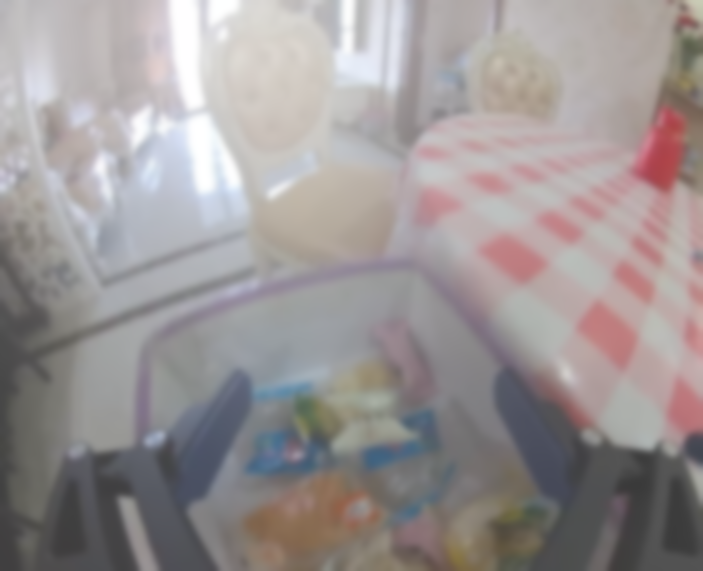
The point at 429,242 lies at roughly 12 inches from the camera.
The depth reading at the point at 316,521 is 7 inches.
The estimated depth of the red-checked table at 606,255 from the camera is 11 inches.
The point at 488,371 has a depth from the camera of 9 inches.
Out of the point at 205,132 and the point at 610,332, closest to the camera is the point at 610,332.
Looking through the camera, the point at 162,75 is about 126 inches away.
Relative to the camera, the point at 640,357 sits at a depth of 7 inches.
